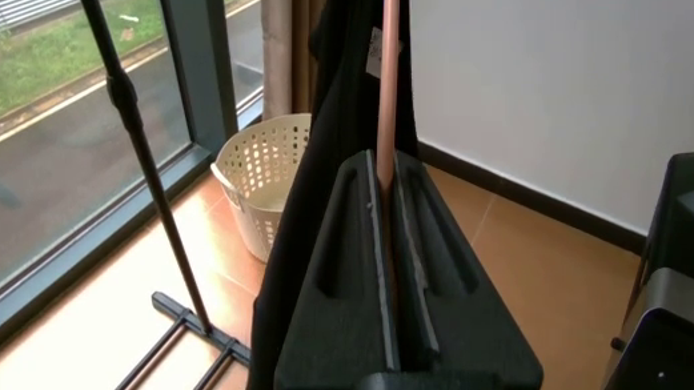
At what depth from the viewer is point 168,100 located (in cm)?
141.3

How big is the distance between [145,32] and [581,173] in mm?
1424

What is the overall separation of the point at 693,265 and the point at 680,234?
36 mm

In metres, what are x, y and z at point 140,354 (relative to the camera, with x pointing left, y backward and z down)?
(0.538, -1.124, 0.416)

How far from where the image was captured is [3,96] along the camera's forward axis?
1000mm

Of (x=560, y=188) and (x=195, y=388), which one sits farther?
(x=560, y=188)

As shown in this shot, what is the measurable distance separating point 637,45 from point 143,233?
1538 millimetres

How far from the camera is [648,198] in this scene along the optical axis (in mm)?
1323

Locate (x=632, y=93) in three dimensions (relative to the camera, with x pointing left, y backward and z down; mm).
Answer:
(-798, -1189, -284)

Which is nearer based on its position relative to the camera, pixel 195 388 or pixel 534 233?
pixel 195 388

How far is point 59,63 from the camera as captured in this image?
106.8cm

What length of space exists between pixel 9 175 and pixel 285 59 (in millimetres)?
798

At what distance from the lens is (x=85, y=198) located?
1.31 meters

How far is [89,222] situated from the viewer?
132.7 centimetres

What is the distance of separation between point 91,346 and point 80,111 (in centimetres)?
63.4

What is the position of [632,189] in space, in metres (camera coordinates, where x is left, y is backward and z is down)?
(-0.892, -1.338, -0.017)

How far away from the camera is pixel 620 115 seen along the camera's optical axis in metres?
1.24

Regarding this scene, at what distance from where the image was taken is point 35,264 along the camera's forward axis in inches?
48.17

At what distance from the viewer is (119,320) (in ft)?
3.88

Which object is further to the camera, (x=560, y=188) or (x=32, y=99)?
(x=560, y=188)

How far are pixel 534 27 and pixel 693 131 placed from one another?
513 mm
